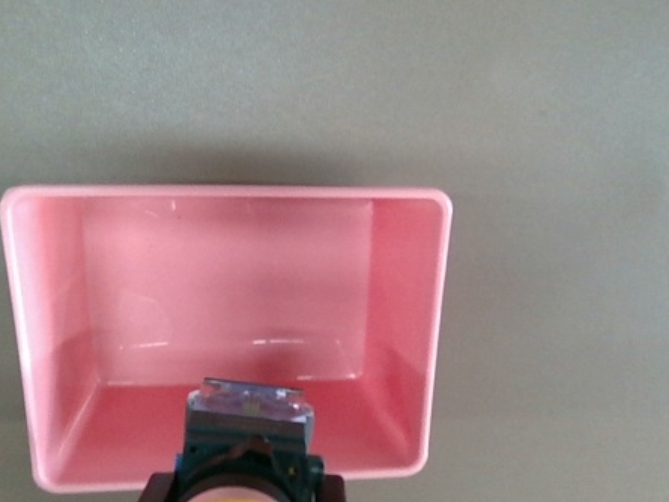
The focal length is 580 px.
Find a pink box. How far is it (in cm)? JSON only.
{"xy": [149, 289], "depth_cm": 26.1}
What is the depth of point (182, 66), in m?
0.24
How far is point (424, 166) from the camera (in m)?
0.26
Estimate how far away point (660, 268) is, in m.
0.29
